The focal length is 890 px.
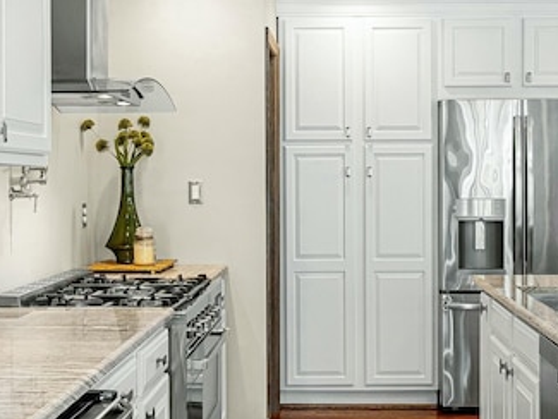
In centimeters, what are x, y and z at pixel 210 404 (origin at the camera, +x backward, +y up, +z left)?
(-376, -81, 28)

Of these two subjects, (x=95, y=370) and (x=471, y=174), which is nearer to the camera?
(x=95, y=370)

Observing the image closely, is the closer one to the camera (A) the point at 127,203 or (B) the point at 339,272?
(A) the point at 127,203

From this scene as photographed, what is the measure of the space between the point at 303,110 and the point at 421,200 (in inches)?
33.8

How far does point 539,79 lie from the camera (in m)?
5.10

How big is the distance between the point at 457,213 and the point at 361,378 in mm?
1111

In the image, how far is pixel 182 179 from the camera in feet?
14.6

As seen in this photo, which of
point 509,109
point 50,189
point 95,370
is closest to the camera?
point 95,370

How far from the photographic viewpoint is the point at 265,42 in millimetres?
4386

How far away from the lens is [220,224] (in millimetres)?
4432

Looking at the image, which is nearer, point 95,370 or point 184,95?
point 95,370

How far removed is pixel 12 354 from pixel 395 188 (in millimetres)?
3227

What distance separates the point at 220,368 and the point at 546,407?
186cm

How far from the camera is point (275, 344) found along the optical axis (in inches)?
198

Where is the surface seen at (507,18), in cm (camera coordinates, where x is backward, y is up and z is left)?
(-512, 112, -133)

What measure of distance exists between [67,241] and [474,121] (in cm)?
234

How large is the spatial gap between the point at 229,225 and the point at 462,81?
170 cm

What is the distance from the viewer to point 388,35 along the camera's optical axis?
5155 mm

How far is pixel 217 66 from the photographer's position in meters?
4.39

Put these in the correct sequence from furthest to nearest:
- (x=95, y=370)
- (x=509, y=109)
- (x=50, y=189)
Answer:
(x=509, y=109) → (x=50, y=189) → (x=95, y=370)

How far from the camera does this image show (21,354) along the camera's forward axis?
2.25 meters

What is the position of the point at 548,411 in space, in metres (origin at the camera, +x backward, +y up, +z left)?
(-2.56, -0.59, -0.79)

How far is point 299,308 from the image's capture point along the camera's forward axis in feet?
17.0
